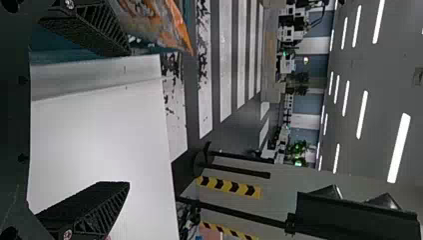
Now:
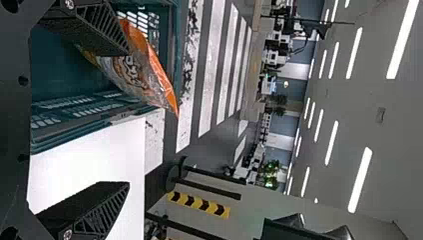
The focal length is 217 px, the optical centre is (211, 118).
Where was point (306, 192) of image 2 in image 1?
[338, 169]
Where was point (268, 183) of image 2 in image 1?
[297, 163]
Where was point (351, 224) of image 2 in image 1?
[392, 192]
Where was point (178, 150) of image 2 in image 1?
[201, 135]
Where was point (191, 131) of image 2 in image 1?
[212, 116]
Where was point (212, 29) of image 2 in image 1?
[222, 9]
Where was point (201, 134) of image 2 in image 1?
[222, 118]
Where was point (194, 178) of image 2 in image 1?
[220, 162]
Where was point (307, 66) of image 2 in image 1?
[327, 38]
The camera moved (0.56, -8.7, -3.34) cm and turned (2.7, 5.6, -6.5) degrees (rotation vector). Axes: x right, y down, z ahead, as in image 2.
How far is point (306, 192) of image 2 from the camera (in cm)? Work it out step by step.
Same point in image 1: (338, 169)
Lens distortion: small
With the camera's turn undone = (338, 169) rotated by (-2.7, -5.6, 6.5) degrees = (306, 190)
Shift in y = 190 - 192 = -2 px, too small to triangulate
Depth ~ 778.7 cm
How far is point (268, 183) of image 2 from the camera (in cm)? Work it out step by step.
Same point in image 1: (297, 163)
Lens distortion: small
With the camera's turn undone = (297, 163) rotated by (-2.7, -5.6, 6.5) degrees = (268, 180)
Shift in y = 180 - 183 = -3 px, too small to triangulate
Depth ~ 1017.3 cm
